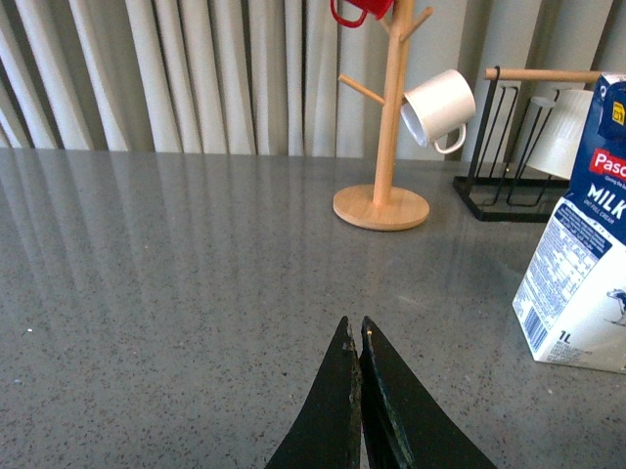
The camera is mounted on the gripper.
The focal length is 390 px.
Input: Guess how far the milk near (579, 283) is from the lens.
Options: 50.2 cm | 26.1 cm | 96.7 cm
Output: 26.1 cm
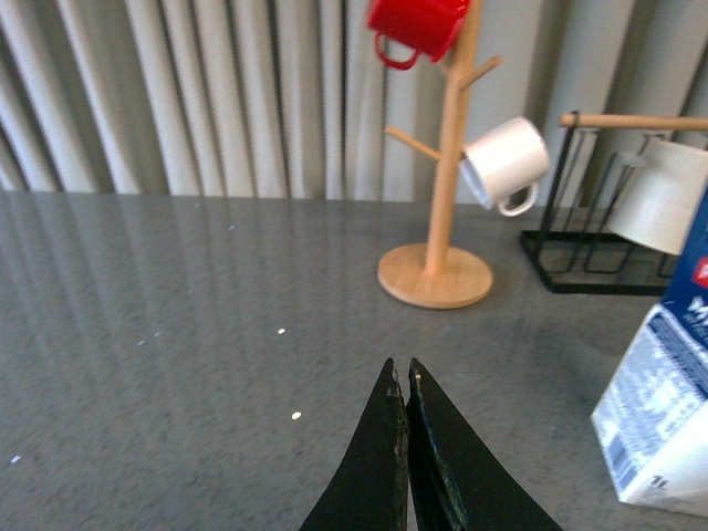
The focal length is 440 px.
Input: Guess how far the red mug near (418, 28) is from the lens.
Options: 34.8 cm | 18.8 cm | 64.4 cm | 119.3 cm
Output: 34.8 cm
